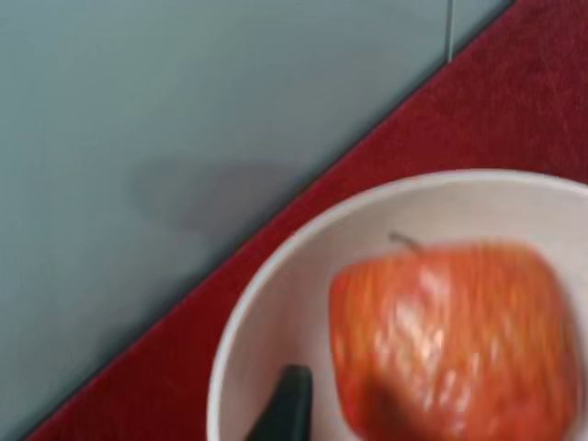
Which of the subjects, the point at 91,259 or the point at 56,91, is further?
the point at 91,259

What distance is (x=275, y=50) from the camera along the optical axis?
0.756 feet

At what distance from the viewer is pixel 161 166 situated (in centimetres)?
22.1

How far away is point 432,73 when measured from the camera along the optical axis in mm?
327

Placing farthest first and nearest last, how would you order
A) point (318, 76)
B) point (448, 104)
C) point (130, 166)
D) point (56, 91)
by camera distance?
point (448, 104) → point (318, 76) → point (130, 166) → point (56, 91)

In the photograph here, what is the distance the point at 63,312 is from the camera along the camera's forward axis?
8.92 inches

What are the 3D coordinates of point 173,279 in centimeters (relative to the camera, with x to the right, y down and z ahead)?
(-5.8, 2.6, 26.0)

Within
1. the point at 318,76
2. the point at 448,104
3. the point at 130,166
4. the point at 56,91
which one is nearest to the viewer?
the point at 56,91

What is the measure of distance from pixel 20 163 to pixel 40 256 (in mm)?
40

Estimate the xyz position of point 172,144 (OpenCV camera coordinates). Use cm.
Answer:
(-5.0, -3.1, 21.9)

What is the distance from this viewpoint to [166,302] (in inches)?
10.37

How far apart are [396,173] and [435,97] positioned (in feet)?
0.176

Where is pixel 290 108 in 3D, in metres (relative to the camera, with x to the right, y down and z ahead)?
(-0.004, -0.053, 0.257)

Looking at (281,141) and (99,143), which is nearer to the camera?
(99,143)

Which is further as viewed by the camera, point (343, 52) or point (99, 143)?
point (343, 52)

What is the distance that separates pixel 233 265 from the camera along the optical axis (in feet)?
0.877

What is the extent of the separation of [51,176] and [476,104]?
0.214m

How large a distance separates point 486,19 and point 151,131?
230 mm

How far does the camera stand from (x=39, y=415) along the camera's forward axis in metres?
0.245

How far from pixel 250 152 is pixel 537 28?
0.191 metres

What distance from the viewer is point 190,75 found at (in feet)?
0.682

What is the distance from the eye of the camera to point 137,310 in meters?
0.253

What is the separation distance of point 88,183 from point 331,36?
0.405ft
